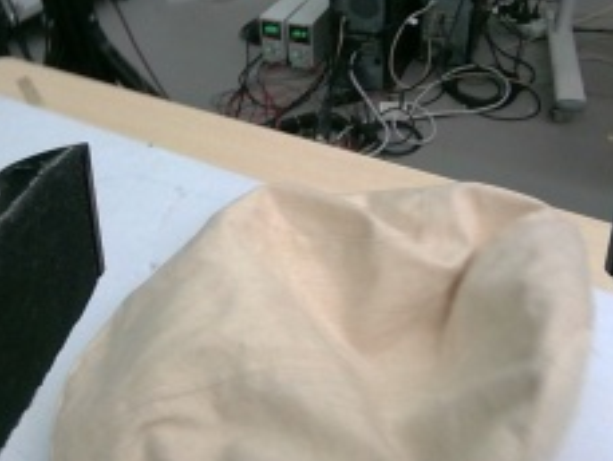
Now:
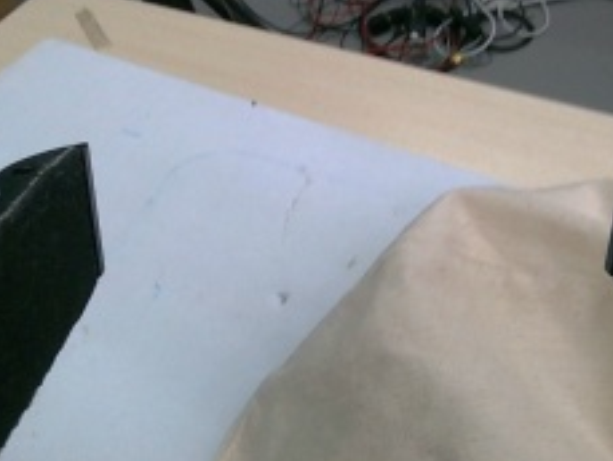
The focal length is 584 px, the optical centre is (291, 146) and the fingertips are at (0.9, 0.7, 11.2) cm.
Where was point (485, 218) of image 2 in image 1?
[284, 202]
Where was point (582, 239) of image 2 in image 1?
[338, 214]
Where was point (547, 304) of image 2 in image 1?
[316, 254]
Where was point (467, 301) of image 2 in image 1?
[262, 247]
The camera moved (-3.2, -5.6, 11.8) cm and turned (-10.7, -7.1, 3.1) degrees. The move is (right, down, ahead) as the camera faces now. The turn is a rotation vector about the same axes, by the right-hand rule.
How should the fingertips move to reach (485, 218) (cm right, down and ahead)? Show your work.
In image 1: (284, 202)
Lens distortion: small
With the camera's turn undone = (284, 202) rotated by (10.7, 7.1, -3.1) degrees = (357, 91)
Parallax in x = 357 − 485 = -128 px
Pixels from centre = 357 − 291 = 66 px
Depth = (focal length × move right − pixels from centre × move ahead) ÷ parallax = (584 × (-3.2) − 66 × 11.8) ÷ (-128) = (-1868.8 − 778.8) ÷ (-128) = -2647.6 ÷ (-128) = 20.7 cm
Right of the camera = (x − centre x) × depth ÷ focal length = (485 − 291) × 20.7 ÷ 584 = 6.9 cm
Down from the camera = (y − centre y) × depth ÷ focal length = (218 − 146) × 20.7 ÷ 584 = 2.6 cm
From the fingertips = (right, down, depth) − fingertips = (6.9, 2.6, 20.7) − (0.9, 0.7, 11.2) = (6.0, 1.9, 9.5) cm
Would the fingertips close on that exact spot? no
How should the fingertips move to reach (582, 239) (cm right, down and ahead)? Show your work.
In image 1: (338, 214)
Lens distortion: small
With the camera's turn undone = (338, 214) rotated by (10.7, 7.1, -3.1) degrees = (413, 100)
Parallax in x = 413 − 582 = -169 px
Pixels from centre = 413 − 291 = 122 px
Depth = (focal length × move right − pixels from centre × move ahead) ÷ parallax = (584 × (-3.2) − 122 × 11.8) ÷ (-169) = (-1868.8 − 1439.6) ÷ (-169) = -3308.4 ÷ (-169) = 19.6 cm
Right of the camera = (x − centre x) × depth ÷ focal length = (582 − 291) × 19.6 ÷ 584 = 9.8 cm
Down from the camera = (y − centre y) × depth ÷ focal length = (239 − 146) × 19.6 ÷ 584 = 3.1 cm
From the fingertips = (right, down, depth) − fingertips = (9.8, 3.1, 19.6) − (0.9, 0.7, 11.2) = (8.9, 2.4, 8.4) cm
Would the fingertips close on that exact spot? no
